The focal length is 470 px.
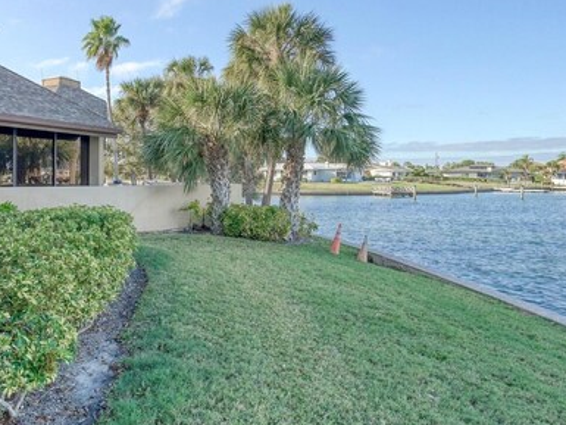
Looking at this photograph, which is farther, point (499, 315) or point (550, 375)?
point (499, 315)

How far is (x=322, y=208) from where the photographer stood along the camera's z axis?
42.5m

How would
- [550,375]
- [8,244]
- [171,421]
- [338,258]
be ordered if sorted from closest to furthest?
[171,421] → [8,244] → [550,375] → [338,258]

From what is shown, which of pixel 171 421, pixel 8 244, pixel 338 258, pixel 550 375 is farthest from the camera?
pixel 338 258

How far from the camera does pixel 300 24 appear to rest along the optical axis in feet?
61.7

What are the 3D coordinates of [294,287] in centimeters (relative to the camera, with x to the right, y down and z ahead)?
(19, 120, 771)

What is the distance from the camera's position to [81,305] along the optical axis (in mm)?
3871

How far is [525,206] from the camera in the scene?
45.7 m

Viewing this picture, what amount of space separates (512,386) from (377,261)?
871 cm

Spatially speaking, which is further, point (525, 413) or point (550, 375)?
point (550, 375)

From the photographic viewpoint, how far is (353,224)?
27.9m

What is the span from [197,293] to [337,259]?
5647 millimetres

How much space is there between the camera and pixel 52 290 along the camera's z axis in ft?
11.9

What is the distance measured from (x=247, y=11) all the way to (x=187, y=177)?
31.6 ft

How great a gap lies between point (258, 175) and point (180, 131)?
27.0 feet

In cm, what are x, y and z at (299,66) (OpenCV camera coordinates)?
(48, -444, 1381)

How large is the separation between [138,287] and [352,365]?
12.1 ft

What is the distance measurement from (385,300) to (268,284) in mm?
1894

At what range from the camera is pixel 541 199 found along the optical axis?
59.2m

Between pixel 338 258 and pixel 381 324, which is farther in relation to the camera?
pixel 338 258

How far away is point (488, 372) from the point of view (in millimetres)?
5079

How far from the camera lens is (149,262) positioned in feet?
27.7

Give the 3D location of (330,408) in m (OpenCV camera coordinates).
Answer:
(0.36, 1.52, 3.79)
